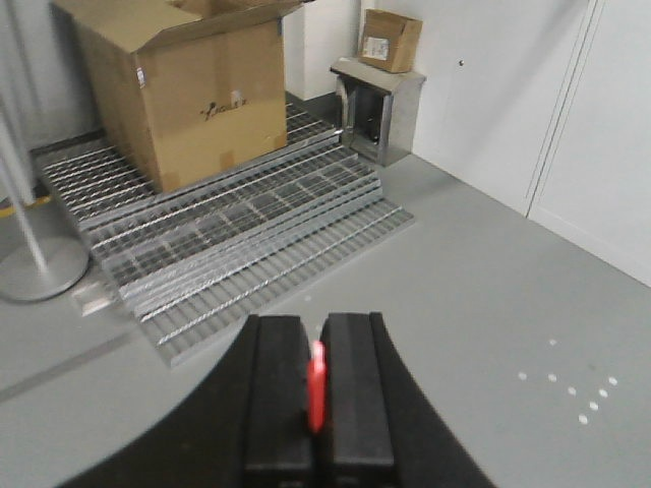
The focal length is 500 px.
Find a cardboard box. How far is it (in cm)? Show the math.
Position in the image: (390, 38)
Edge pixels: (363, 35), (415, 48)
Apparent size = sqrt((415 - 363)^2 + (48 - 35)^2) = 54 px
Real size ≈ 21.5 cm
Distance = focal length * real size / apparent size = 500 * 21.5 / 54 = 199.1 cm
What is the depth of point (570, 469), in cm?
111.1
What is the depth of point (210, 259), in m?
1.469
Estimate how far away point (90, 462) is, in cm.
103.0
